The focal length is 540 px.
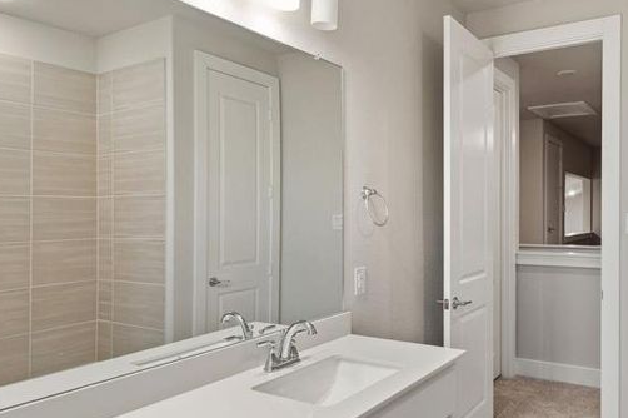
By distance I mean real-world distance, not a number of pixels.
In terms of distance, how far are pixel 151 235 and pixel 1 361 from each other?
1.36ft

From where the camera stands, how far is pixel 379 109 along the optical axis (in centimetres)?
245

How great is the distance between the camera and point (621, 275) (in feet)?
8.58

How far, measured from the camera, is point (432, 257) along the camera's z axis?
9.41ft

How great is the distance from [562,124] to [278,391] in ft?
20.1

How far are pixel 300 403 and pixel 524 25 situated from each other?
8.50 feet

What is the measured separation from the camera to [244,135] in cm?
178

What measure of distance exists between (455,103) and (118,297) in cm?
180

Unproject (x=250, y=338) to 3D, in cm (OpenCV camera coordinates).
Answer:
(-19, 41, 179)

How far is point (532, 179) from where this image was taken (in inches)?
238

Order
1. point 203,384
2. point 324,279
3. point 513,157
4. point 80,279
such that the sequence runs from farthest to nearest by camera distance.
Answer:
point 513,157, point 324,279, point 203,384, point 80,279

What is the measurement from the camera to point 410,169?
8.85ft

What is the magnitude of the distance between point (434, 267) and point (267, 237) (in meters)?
1.32

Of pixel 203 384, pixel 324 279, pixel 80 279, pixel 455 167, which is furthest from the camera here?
pixel 455 167

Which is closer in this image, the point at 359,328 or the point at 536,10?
the point at 359,328

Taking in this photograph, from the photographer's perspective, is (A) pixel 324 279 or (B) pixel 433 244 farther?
(B) pixel 433 244

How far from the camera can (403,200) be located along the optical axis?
2.62 metres

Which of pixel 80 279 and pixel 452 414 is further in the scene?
pixel 452 414

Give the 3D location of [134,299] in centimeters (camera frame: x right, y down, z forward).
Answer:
(-44, 23, 147)

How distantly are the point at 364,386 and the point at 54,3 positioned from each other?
4.41ft

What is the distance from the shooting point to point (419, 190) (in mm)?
2763

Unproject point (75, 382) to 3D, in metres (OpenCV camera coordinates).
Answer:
(-0.53, 0.40, 1.35)

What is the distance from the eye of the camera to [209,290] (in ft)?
5.54
